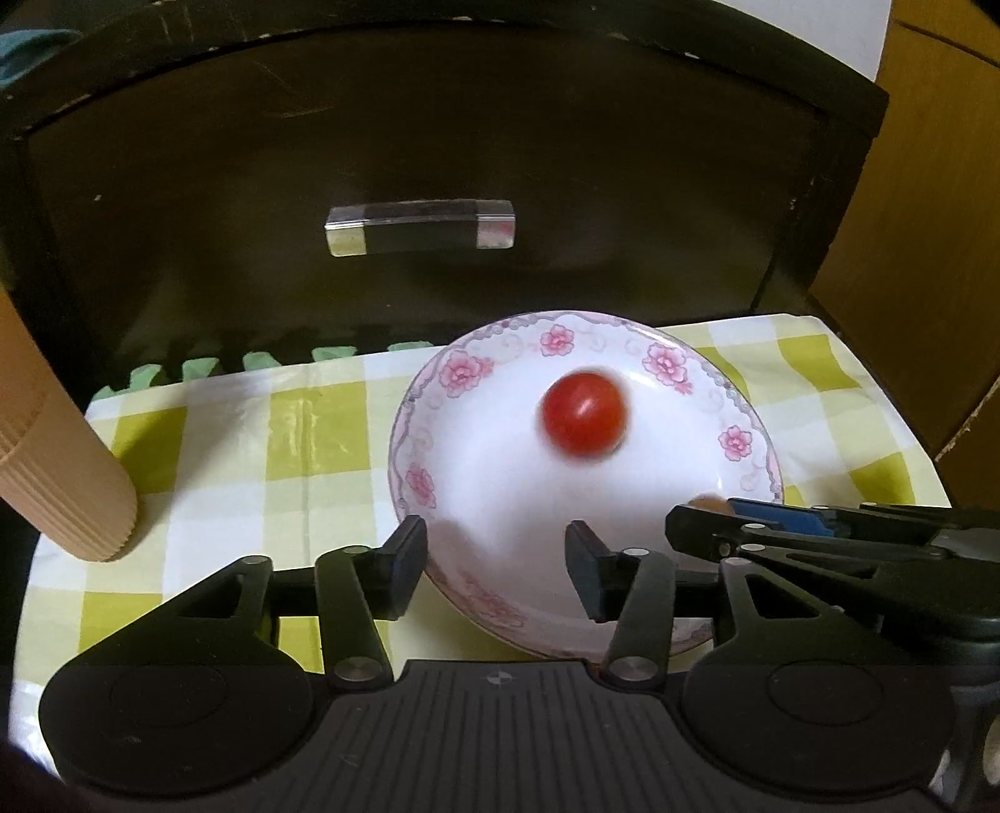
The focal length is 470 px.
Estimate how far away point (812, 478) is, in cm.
23.4
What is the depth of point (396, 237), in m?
0.210
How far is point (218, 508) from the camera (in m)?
0.204
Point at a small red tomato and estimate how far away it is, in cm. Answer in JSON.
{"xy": [582, 417], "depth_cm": 22.1}
